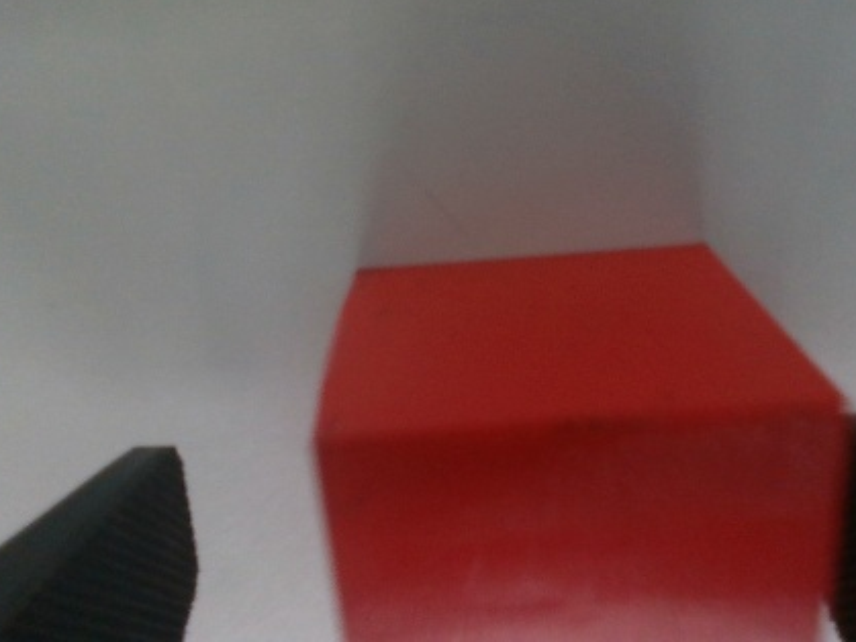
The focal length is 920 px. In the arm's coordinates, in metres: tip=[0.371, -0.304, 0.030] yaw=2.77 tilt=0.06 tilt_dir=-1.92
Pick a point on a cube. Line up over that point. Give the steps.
Cube: pixel (573, 438)
Going straight down, the gripper lands at: (498, 501)
Offset right in the picture ≈ 0.007 m
Offset up in the picture ≈ 0.022 m
Picture right, in the arm's axes = (cos(yaw), sin(yaw)) = (cos(2.77), sin(2.77)) = (-0.932, 0.363)
Picture up, in the arm's axes = (-sin(yaw), cos(yaw)) = (-0.363, -0.932)
Move = offset right × picture right + offset up × picture up = 0.007 × (-0.932, 0.363) + 0.022 × (-0.363, -0.932) = (-0.015, -0.018) m
New position = tip + move = (0.371, -0.304) + (-0.015, -0.018) = (0.356, -0.322) m
Distance to move = √((-0.015)² + (-0.018)²) = 0.023 m
Lined up to begin with (within 0.02 m)? 0.023 ≥ 0.02, so no
